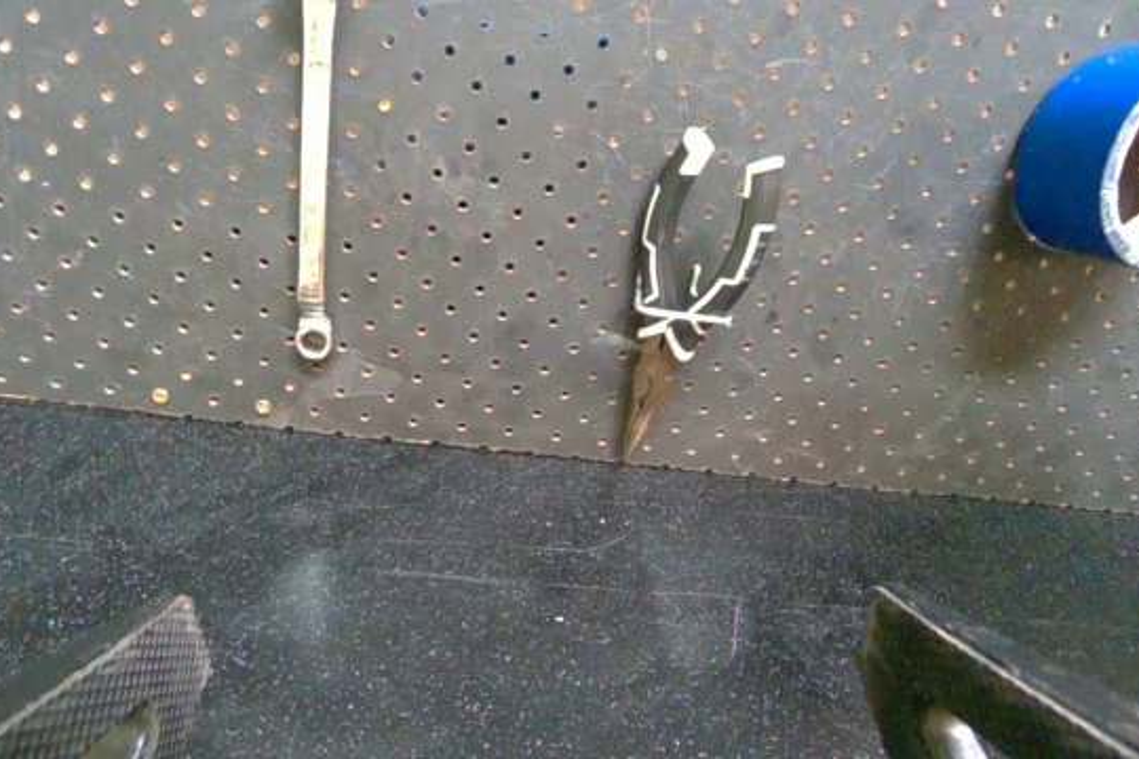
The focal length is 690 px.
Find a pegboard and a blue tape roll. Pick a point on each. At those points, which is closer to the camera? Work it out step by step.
Pegboard: at (943, 359), depth ≈ 36.5 cm
Blue tape roll: at (1093, 112), depth ≈ 29.1 cm
Depths: 29.1 < 36.5
Closer: blue tape roll
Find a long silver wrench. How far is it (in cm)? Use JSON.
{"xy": [311, 119], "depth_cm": 29.6}
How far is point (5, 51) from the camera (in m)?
0.283
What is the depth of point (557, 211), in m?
0.322
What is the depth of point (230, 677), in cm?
24.2
